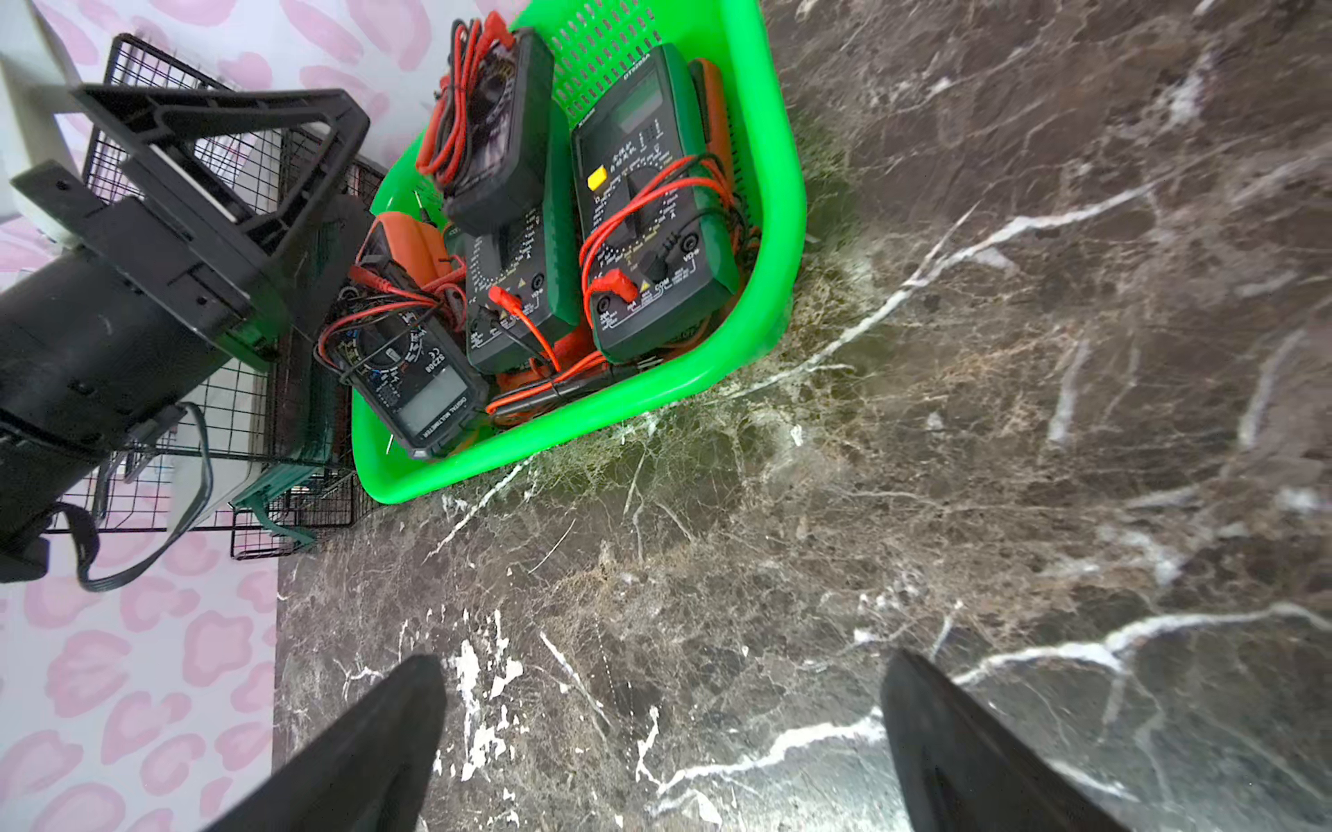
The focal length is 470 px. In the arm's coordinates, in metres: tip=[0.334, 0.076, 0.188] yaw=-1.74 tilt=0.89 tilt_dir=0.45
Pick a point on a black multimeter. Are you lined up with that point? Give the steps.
Black multimeter: pixel (399, 356)
Spot straight below the gripper: (868, 594)
Offset right in the picture ≈ -0.231 m
Offset up in the picture ≈ 0.126 m
Picture right, in the arm's axes = (cos(yaw), sin(yaw)) = (cos(-1.74), sin(-1.74)) = (-0.168, -0.986)
Picture up, in the arm's axes = (-sin(yaw), cos(yaw)) = (0.986, -0.168)
Move = offset right × picture right + offset up × picture up = -0.231 × (-0.168, -0.986) + 0.126 × (0.986, -0.168) = (0.163, 0.207) m
Target = tip + move = (0.334, 0.076) + (0.163, 0.207) = (0.497, 0.283) m
Length of the move = √(0.163² + 0.207²) = 0.263 m
Lined up (within 0.02 m)? 0.263 ≥ 0.02, so no
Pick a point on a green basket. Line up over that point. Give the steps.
Green basket: pixel (599, 36)
Spot straight below the gripper: (868, 594)
Offset right in the picture ≈ -0.119 m
Offset up in the picture ≈ 0.324 m
Picture right, in the arm's axes = (cos(yaw), sin(yaw)) = (cos(-1.74), sin(-1.74)) = (-0.168, -0.986)
Picture up, in the arm's axes = (-sin(yaw), cos(yaw)) = (0.986, -0.168)
Move = offset right × picture right + offset up × picture up = -0.119 × (-0.168, -0.986) + 0.324 × (0.986, -0.168) = (0.339, 0.063) m
Target = tip + move = (0.334, 0.076) + (0.339, 0.063) = (0.673, 0.139) m
Length of the move = √(0.339² + 0.063²) = 0.345 m
Lined up before the move (within 0.02 m)? 0.345 ≥ 0.02, so no
